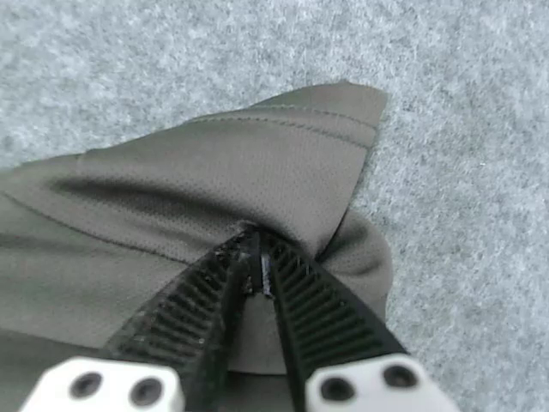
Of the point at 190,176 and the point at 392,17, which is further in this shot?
the point at 392,17

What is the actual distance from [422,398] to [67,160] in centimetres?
11.3

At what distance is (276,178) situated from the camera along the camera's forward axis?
0.127 metres

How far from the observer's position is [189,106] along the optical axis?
12.9 centimetres

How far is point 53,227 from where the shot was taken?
0.123 m

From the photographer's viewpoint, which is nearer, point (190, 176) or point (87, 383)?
point (87, 383)

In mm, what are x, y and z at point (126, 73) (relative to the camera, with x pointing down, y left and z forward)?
(-41, 46, 125)

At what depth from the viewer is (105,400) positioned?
0.223 feet

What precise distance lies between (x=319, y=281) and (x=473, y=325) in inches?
3.68

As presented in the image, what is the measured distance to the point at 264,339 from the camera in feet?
0.445

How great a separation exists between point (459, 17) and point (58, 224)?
161 mm

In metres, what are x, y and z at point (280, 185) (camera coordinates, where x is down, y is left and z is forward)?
(-0.005, -0.003, 0.128)

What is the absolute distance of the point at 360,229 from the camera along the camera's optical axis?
5.49 inches

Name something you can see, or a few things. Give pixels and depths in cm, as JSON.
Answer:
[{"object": "shirt", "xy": [215, 171], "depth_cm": 12.3}]

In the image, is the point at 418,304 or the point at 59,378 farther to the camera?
the point at 418,304

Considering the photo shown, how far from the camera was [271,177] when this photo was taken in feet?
0.416

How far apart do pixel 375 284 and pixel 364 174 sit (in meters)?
0.040

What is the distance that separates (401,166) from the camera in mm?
146
